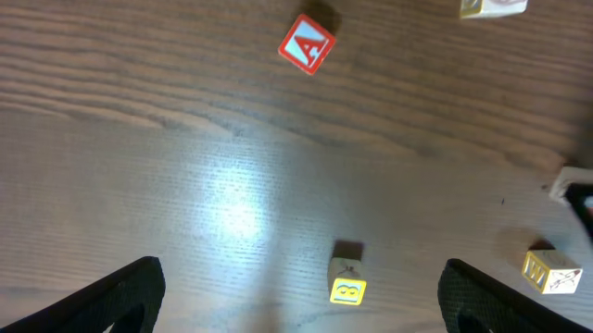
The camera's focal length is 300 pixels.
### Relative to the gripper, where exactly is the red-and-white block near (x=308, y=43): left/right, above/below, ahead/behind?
Shift 0.3 inches to the right, 2.3 inches up and 5.9 inches forward.

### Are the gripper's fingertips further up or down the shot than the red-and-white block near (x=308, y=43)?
In the shot, the gripper's fingertips appear further down.

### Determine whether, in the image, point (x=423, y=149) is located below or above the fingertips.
In the image, point (x=423, y=149) is above the fingertips.

